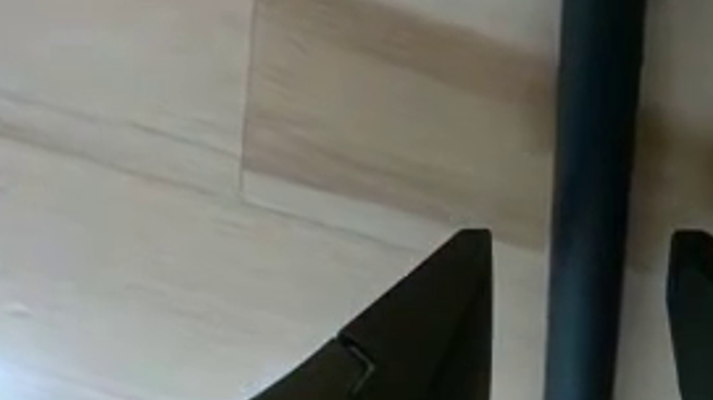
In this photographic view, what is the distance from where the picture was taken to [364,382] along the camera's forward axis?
0.223ft

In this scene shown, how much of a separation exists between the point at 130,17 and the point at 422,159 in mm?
43

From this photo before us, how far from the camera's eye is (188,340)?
138 millimetres

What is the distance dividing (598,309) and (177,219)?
0.200 feet

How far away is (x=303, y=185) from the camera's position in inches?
4.67

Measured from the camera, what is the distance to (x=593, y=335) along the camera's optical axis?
0.108m

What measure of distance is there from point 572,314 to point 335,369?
47 mm

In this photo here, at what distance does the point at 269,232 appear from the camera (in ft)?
0.406

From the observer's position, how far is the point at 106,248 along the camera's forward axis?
0.136 meters

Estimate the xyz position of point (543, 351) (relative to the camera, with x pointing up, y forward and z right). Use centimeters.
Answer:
(-2.1, 11.7, 2.6)

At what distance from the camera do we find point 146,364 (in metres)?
0.143

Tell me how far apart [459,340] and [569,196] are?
33 millimetres

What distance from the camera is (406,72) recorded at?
0.106 meters

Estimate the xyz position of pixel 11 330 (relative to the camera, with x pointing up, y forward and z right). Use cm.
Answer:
(-2.0, 15.1, -5.4)

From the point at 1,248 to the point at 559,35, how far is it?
0.094 meters

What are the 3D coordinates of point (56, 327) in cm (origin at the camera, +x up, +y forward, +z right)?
(-2.0, 14.7, -4.6)

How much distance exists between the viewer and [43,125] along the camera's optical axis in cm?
13.0
